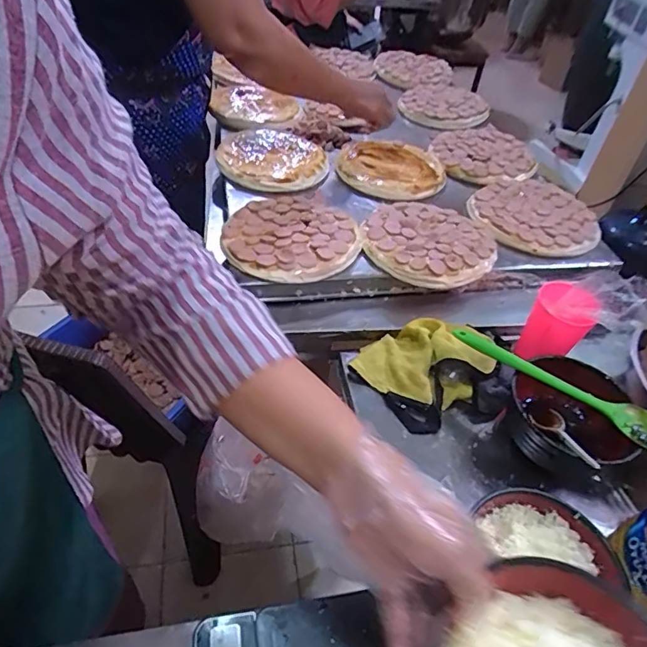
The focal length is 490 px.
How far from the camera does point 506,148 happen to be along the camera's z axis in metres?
0.950

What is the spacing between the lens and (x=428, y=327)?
64.5 centimetres

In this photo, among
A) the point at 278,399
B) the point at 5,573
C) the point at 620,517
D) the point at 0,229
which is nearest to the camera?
the point at 0,229

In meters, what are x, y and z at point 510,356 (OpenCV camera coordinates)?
(0.216, 0.038, 0.566)

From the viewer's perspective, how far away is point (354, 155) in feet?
2.972

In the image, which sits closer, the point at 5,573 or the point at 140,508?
the point at 5,573

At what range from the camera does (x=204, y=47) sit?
0.821 metres

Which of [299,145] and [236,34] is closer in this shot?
[236,34]

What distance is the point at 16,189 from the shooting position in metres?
0.199

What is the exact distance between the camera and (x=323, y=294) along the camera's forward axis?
682 millimetres

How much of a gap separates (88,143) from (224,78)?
3.167 ft

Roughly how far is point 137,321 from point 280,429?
13.2 cm

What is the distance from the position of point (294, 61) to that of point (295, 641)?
70.2 centimetres

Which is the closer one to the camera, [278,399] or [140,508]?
[278,399]

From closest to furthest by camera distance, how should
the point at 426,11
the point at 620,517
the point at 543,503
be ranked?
the point at 543,503
the point at 620,517
the point at 426,11

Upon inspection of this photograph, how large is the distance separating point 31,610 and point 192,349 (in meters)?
0.349

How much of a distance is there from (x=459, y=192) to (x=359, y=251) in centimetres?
27.9

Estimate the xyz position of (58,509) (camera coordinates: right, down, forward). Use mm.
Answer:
(-256, 180, 473)

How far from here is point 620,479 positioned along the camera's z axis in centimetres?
56.9

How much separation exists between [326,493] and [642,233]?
157.7cm

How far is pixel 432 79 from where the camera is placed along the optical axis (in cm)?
115.3

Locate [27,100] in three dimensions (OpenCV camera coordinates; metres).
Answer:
(-0.110, -0.083, 0.182)

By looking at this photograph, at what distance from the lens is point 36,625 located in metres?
0.494
